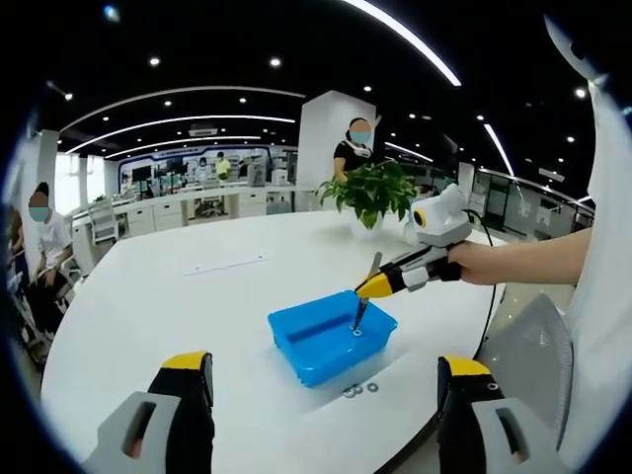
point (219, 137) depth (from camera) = 4.47 m.
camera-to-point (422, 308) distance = 0.42 m.
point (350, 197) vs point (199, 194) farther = Point (199, 194).
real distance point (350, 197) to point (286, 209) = 3.29 m.
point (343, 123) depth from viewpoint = 2.75 m.
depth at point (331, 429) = 0.18 m.
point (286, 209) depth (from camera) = 3.88 m.
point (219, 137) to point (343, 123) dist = 3.83 m.
